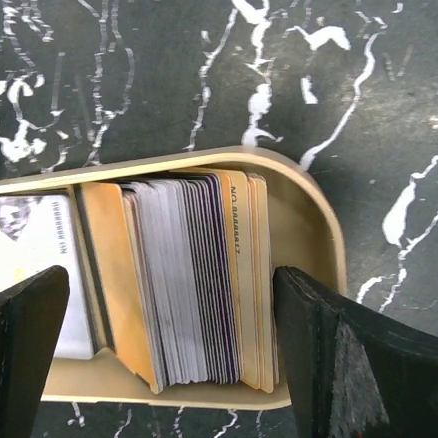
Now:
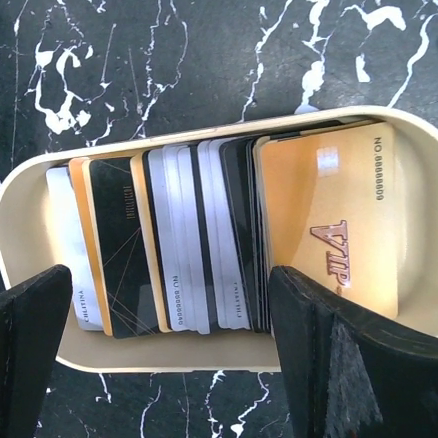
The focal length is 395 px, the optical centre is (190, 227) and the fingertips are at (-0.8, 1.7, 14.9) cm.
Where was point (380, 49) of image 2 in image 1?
[325, 70]
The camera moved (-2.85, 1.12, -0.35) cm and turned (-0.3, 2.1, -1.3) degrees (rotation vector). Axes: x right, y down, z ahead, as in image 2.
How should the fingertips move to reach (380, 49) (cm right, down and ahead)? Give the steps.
Same point in image 1: (325, 70)
Lens distortion: small
Without the rotation = (325, 70) rotated by (0.3, -2.1, 1.3) degrees = (313, 72)
Shift in x = 313 - 380 = -67 px
Pixels from centre = 313 - 190 = 123 px
Depth = (focal length * move right - pixels from centre * move ahead) / shift = (395 * (-2.85) - 123 * (-0.35)) / (-67) = (-1125.75 - (-43.05)) / (-67) = -1082.7 / (-67) = 16.2 cm
Right of the camera ≈ 7.9 cm
Down from the camera ≈ -7.5 cm
From the fingertips = (right, down, depth) - fingertips = (7.9, -7.5, 16.2) - (-0.8, 1.7, 14.9) = (8.7, -9.2, 1.3) cm
Would the fingertips close on that exact spot? no
